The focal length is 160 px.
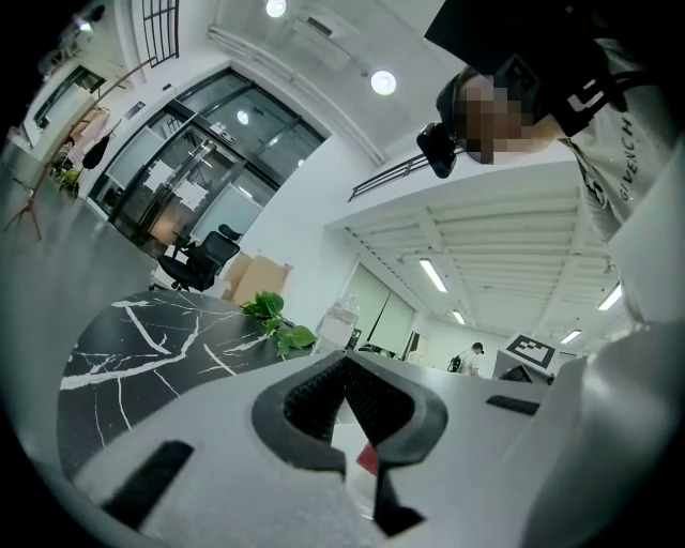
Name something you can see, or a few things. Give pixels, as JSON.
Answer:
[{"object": "red meat", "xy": [366, 457]}]

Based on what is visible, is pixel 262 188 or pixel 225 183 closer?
pixel 225 183

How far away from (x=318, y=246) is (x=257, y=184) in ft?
5.579

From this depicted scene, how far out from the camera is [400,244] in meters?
3.023

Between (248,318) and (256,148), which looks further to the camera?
(256,148)

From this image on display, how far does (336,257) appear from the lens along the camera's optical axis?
11.108 feet

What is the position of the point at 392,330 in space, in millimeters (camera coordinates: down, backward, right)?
(1787, -4796, 1535)

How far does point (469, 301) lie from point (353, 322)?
175.59 inches

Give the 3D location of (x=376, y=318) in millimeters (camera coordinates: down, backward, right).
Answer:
(1253, -4339, 913)

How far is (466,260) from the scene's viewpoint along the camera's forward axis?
2430 millimetres

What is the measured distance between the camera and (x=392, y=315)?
15.603ft

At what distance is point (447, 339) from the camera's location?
4.824 meters

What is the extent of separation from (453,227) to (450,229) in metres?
0.077

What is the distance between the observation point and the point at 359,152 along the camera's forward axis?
350.6cm

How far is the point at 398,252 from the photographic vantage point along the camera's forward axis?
328.3cm

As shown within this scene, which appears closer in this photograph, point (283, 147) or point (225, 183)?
point (225, 183)

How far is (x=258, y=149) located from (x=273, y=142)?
372 millimetres

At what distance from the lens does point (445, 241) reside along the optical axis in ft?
7.634
